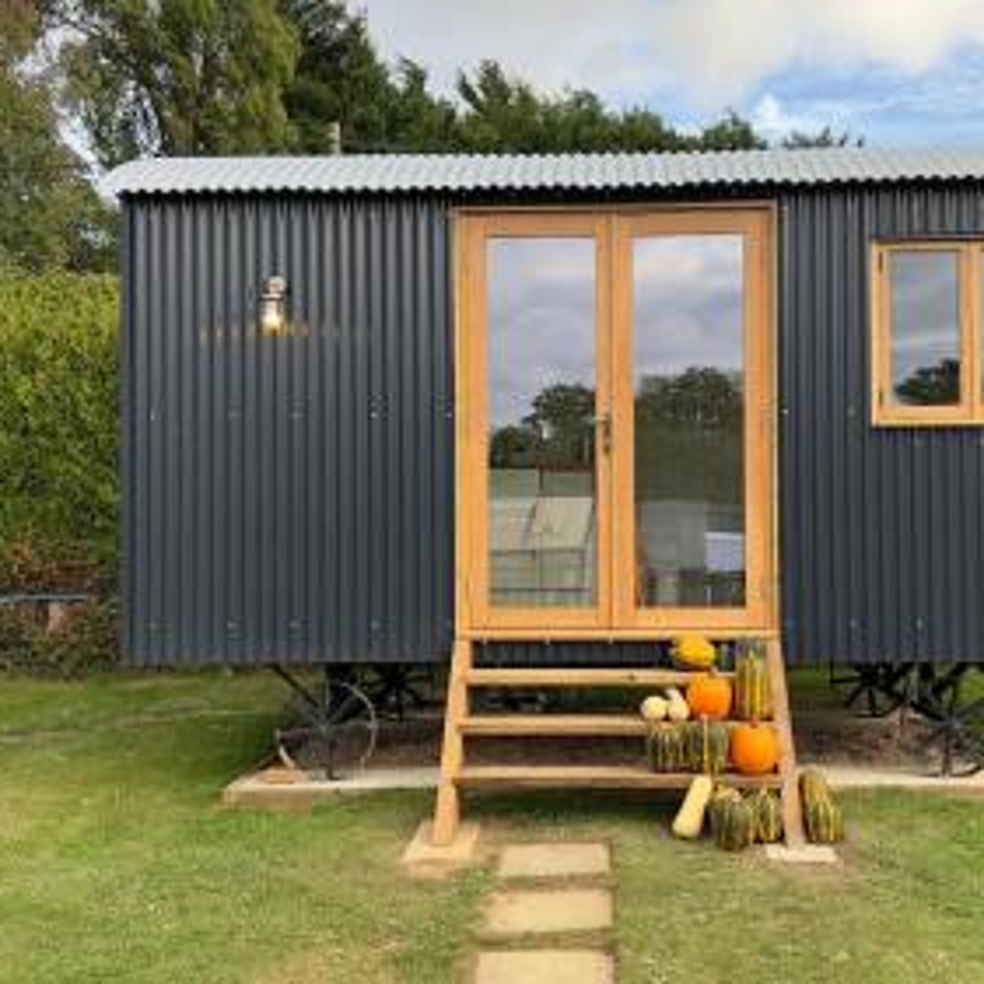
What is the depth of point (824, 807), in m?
5.275
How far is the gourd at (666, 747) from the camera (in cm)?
557.4
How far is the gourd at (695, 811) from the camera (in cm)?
535.2
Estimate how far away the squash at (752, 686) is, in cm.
576.6
